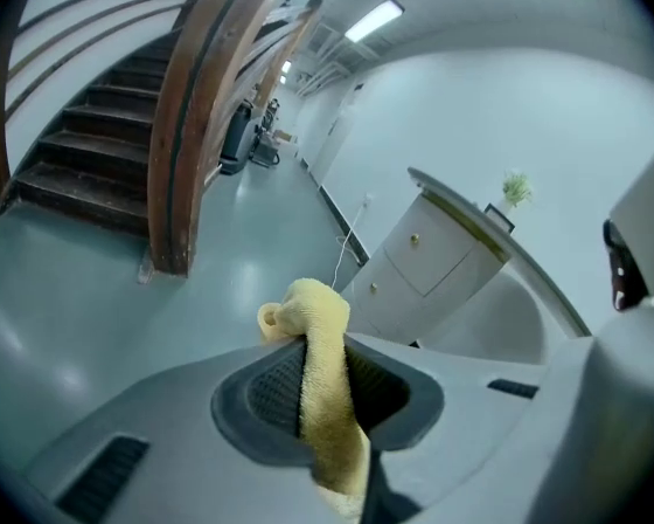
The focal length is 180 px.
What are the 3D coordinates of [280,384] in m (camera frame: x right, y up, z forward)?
(-0.023, -0.063, 0.080)

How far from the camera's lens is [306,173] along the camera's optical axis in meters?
2.972

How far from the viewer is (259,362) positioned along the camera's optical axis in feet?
0.242

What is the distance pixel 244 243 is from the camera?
0.955 meters

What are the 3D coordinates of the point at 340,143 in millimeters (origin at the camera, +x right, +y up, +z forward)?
(211, 1735, 2258)

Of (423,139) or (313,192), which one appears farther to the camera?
(313,192)

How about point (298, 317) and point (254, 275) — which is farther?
point (254, 275)

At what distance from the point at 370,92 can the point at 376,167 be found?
1.411 meters

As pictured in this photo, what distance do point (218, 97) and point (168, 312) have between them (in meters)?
0.710

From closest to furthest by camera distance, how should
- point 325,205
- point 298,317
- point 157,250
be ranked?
point 298,317 < point 157,250 < point 325,205

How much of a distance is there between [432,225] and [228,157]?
5.614ft

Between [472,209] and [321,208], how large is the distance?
179.6 cm

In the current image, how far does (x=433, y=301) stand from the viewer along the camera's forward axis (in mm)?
502

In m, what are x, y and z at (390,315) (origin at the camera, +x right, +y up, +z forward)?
(0.220, -0.185, 0.584)

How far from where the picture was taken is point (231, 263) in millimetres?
810

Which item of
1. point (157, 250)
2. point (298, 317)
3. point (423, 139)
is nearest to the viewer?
point (298, 317)

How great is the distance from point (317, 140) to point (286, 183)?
70.24 inches

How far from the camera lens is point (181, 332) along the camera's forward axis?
0.479 meters

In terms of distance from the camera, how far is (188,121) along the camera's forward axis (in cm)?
29.5

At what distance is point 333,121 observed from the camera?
2.620 meters

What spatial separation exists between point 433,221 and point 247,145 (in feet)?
6.010

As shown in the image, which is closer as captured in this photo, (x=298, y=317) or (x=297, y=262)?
(x=298, y=317)

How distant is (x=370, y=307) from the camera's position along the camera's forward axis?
63.0cm
